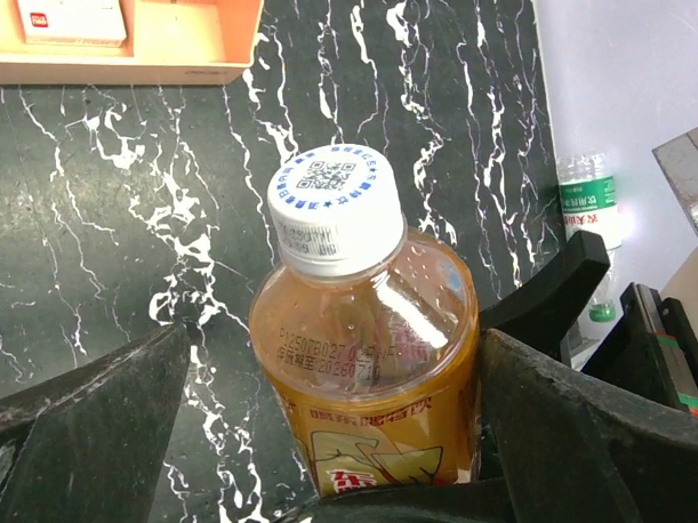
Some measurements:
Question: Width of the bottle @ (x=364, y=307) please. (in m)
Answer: 0.065 meters.

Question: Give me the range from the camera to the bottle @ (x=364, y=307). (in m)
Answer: 0.125 meters.

